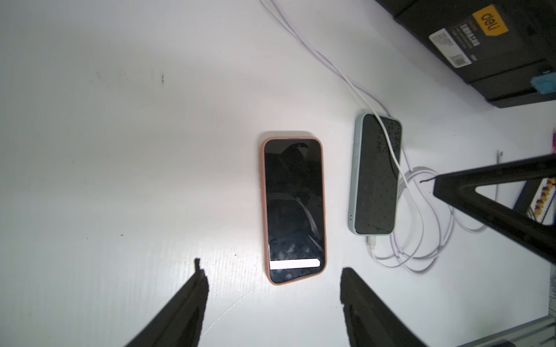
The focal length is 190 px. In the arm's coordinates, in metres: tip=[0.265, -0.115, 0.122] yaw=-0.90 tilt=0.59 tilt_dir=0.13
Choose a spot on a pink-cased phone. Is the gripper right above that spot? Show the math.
Pink-cased phone: at (292, 210)
Spot straight below the gripper: (239, 224)
Offset right in the image ≈ 0.056 m
Offset up in the image ≈ 0.011 m
Image right, in the arm's axes = (cos(yaw), sin(yaw)) = (cos(-0.90), sin(-0.90)) = (0.622, -0.783)
Image up, in the arm's axes = (-sin(yaw), cos(yaw)) = (0.783, 0.622)
Move = offset right * image right + offset up * image up = 0.056 * (0.622, -0.783) + 0.011 * (0.783, 0.622) = (0.043, -0.037) m
Target = tip + move = (0.265, -0.115) + (0.043, -0.037) = (0.308, -0.152) m
Distance to move = sqrt(0.043^2 + (-0.037)^2) = 0.057 m
Lined up (within 0.02 m)? 0.057 >= 0.02, so no
